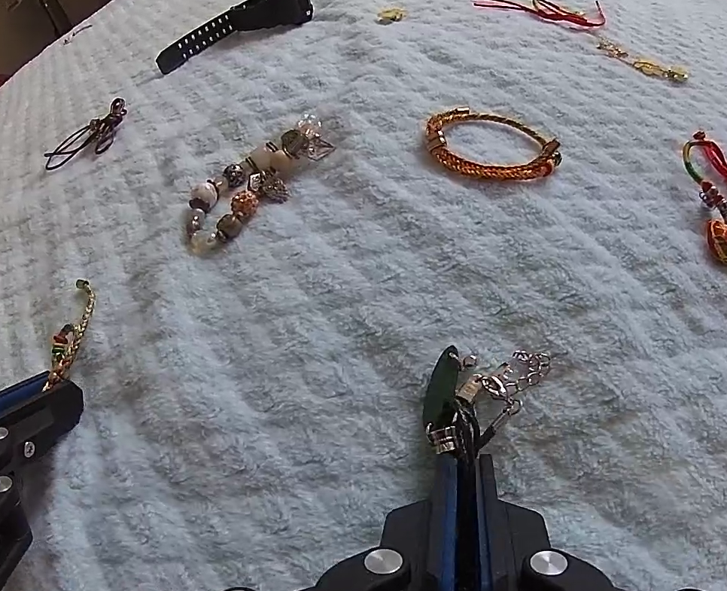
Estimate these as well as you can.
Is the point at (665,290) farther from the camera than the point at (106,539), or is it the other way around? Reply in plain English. The point at (665,290) is deeper.
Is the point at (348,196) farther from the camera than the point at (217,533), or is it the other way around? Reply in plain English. The point at (348,196) is deeper.
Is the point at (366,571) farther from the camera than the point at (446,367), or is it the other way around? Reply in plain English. The point at (446,367) is deeper.
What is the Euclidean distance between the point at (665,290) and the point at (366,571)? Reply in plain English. The distance is about 0.138 m.
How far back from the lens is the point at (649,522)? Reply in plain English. Its depth is about 0.096 m.
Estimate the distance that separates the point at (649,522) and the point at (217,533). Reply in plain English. My estimate is 0.121 m.
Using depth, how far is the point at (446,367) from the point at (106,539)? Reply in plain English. Approximately 0.122 m.
